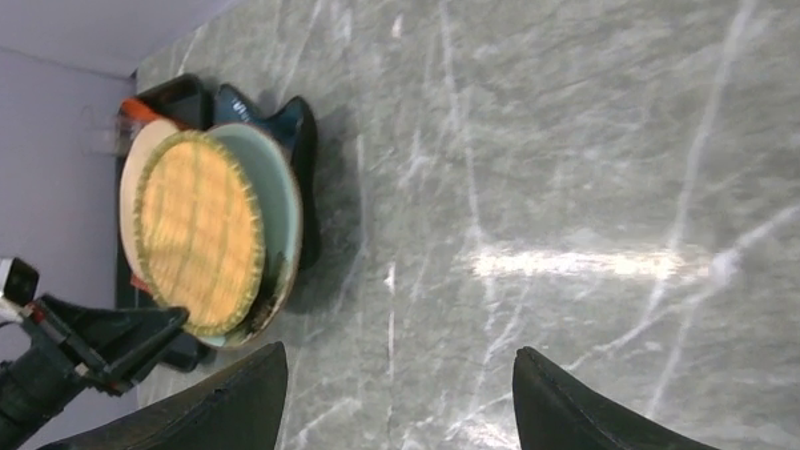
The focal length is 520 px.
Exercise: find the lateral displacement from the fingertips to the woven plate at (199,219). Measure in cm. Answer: 19.1 centimeters to the left, approximately.
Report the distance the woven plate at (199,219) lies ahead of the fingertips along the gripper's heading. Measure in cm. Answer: About 26.8 centimeters.
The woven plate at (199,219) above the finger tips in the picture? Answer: Yes.
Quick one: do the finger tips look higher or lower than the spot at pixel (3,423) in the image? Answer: The finger tips are higher in the image.
